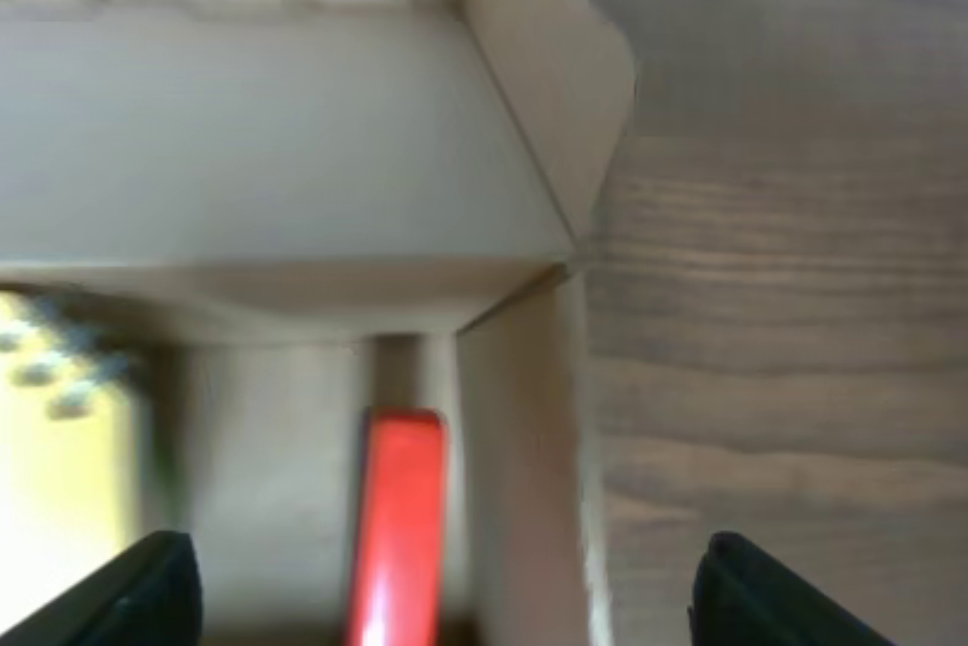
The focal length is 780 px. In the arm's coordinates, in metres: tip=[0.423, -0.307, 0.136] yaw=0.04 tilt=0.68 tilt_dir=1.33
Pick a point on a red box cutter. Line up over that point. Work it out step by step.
Red box cutter: pixel (395, 603)
Where the gripper would land: (332, 502)
Gap right in the image ≈ 0.012 m
Gap up in the image ≈ -0.022 m
Image right, in the arm's axes = (cos(yaw), sin(yaw)) = (cos(0.04), sin(0.04)) = (0.999, 0.040)
Image up, in the arm's axes = (-sin(yaw), cos(yaw)) = (-0.040, 0.999)
Move = gap right × image right + gap up × image up = 0.012 × (0.999, 0.040) + (-0.022) × (-0.040, 0.999) = (0.013, -0.021) m
New position = tip + move = (0.423, -0.307) + (0.013, -0.021) = (0.436, -0.328) m
Length of the move = √(0.013² + (-0.021)²) = 0.025 m
Lined up before the move (within 0.02 m)? 0.025 ≥ 0.02, so no
